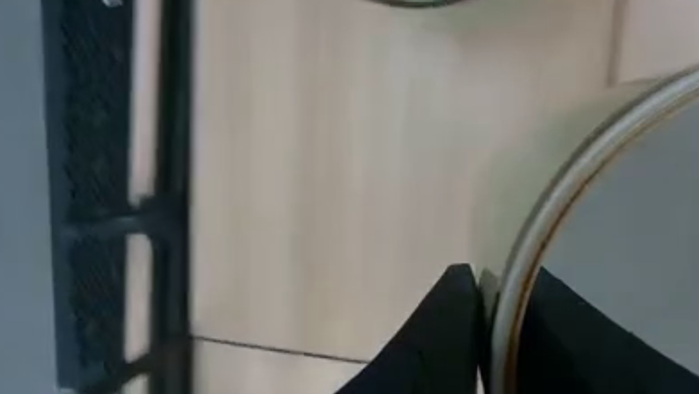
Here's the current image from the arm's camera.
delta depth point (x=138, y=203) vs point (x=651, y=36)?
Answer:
6.8 cm
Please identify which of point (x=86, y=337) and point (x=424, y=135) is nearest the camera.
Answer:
point (x=424, y=135)
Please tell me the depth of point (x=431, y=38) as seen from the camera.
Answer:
26.2 cm
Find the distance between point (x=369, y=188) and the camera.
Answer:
28.1 cm
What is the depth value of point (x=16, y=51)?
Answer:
145.1 cm
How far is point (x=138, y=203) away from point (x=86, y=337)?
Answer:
45.7 cm
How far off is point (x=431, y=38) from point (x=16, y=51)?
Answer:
145.4 cm
